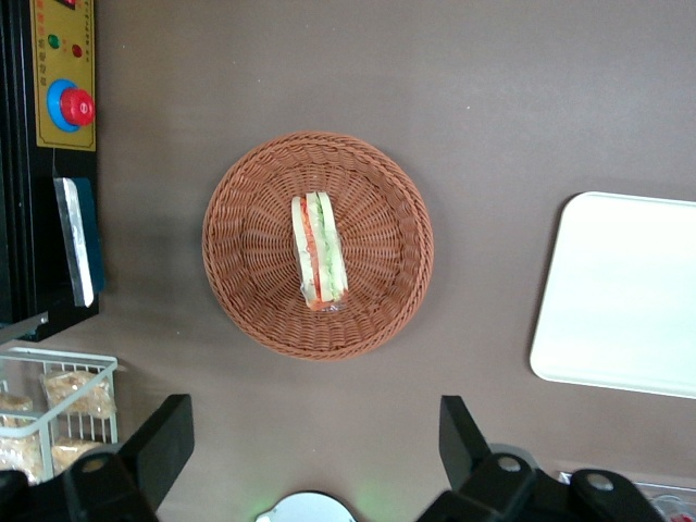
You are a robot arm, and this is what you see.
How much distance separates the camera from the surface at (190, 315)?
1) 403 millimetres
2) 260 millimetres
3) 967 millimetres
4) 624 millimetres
4
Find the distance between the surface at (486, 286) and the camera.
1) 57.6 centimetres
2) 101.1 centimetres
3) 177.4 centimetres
1
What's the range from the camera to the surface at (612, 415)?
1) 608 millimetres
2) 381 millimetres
1
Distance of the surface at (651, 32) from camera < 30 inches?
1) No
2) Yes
2
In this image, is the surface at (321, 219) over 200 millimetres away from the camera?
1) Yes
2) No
1
